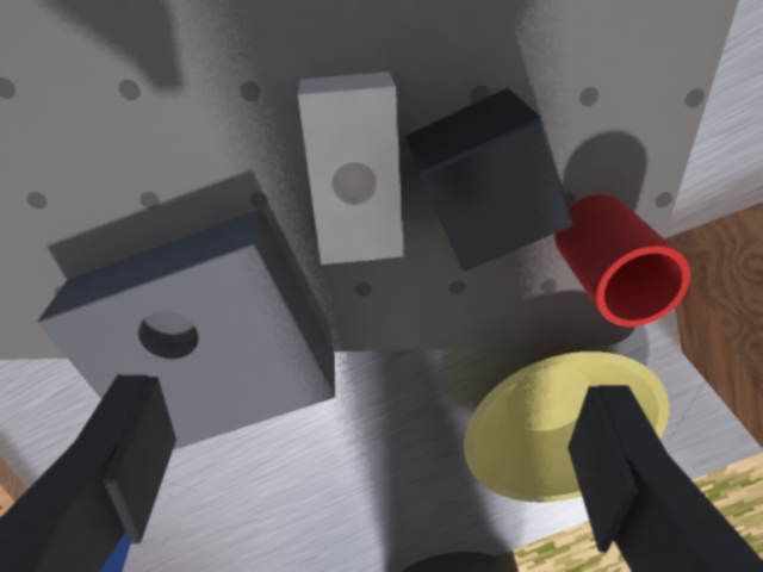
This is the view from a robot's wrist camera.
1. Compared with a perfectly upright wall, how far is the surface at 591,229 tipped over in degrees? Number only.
1
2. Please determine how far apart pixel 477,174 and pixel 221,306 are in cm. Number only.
10.2
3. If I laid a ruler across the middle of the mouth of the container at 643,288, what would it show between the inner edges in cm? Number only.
2.8
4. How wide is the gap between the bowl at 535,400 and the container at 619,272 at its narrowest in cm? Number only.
2.7
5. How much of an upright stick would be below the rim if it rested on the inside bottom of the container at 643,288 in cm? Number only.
3.7
